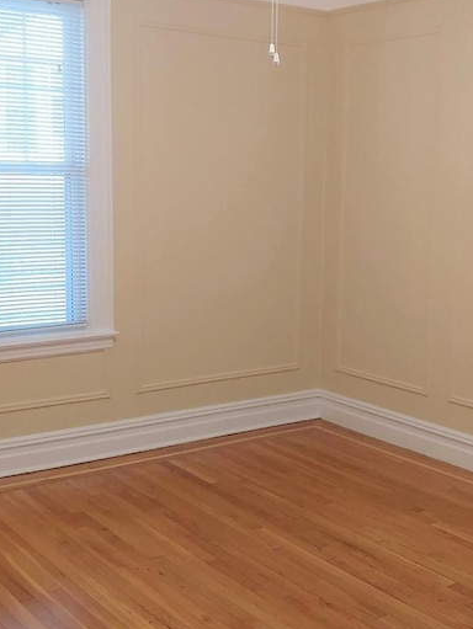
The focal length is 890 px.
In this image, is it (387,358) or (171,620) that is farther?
(387,358)

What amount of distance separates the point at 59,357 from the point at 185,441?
93cm

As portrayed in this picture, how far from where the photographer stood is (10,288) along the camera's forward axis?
4512 millimetres

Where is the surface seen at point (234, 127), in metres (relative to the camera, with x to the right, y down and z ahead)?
(-0.01, -1.08, 5.08)

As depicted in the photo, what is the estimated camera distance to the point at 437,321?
4.80m

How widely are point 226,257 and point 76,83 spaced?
4.26 ft

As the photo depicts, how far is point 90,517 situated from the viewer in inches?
158

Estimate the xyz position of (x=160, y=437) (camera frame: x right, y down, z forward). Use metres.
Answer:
(-0.42, 0.69, 5.04)

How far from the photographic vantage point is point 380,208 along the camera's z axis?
202 inches

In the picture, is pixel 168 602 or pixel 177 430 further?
pixel 177 430

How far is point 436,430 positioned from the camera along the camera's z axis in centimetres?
483

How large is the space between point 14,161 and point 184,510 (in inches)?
74.5

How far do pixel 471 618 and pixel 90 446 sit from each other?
237cm

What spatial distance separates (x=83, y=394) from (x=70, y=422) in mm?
160

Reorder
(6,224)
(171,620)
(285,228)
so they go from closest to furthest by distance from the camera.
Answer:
(171,620)
(6,224)
(285,228)

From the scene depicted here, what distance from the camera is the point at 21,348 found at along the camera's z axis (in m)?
4.52

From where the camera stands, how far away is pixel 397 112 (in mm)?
4937

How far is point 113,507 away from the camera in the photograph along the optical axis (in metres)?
4.14

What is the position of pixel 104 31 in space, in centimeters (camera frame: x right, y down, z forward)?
(-68, -146, 455)

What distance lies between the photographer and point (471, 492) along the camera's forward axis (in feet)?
14.2

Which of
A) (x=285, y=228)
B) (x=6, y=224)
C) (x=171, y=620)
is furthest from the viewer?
(x=285, y=228)

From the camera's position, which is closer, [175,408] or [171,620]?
[171,620]

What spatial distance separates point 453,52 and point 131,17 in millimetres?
1705
